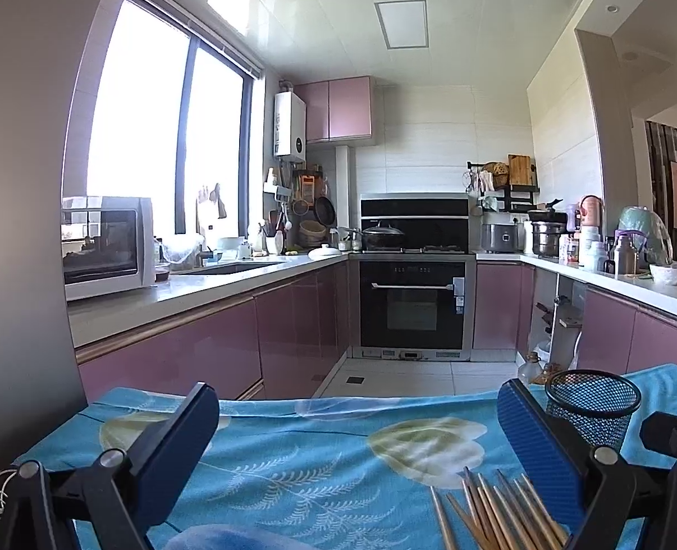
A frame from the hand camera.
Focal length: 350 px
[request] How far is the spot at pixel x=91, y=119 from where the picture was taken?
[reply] around 945 millimetres
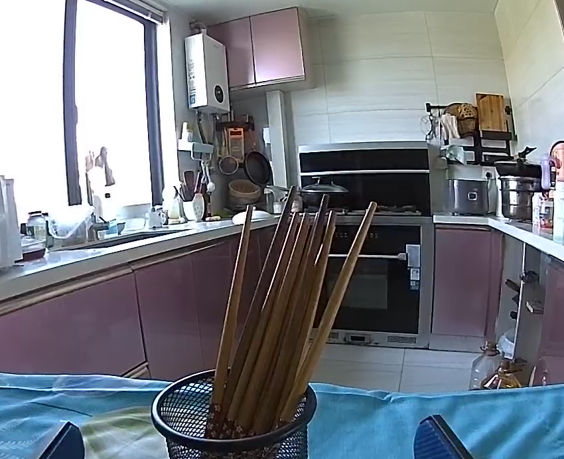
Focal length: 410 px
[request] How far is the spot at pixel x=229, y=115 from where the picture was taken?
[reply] around 2946 millimetres
